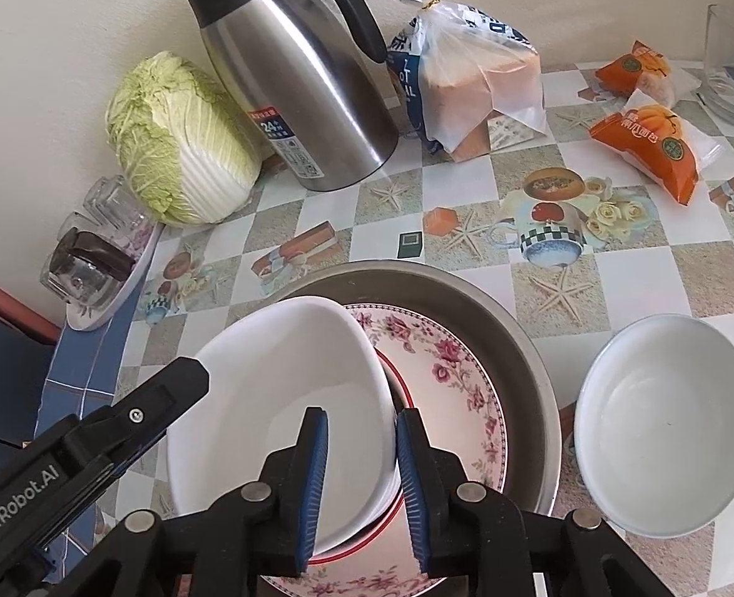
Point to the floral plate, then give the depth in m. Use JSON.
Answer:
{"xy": [448, 378], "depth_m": 0.212}

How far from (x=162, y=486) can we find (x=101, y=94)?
531 millimetres

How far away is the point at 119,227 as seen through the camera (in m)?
0.517

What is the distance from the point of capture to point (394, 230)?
12.87 inches

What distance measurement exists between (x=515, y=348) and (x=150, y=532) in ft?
0.590

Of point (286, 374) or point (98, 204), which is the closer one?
point (286, 374)

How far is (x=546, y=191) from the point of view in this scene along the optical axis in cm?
28.5

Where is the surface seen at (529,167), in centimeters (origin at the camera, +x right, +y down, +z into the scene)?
(14.3, -11.6, 30.4)

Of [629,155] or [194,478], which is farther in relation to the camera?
[629,155]

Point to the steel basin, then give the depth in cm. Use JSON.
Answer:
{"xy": [530, 365], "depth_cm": 18.0}

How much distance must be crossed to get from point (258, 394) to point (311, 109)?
0.252 m

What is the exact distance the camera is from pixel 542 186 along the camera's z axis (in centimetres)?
28.8

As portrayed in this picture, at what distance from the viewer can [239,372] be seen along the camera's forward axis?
0.566 feet

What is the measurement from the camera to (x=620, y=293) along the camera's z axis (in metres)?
0.226

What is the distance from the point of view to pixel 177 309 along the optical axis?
0.406 metres

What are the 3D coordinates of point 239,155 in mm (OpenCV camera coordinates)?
(-138, -158, 385)

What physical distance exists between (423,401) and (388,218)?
175 mm

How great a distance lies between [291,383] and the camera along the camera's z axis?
0.574 ft

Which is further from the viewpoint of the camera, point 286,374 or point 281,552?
point 286,374
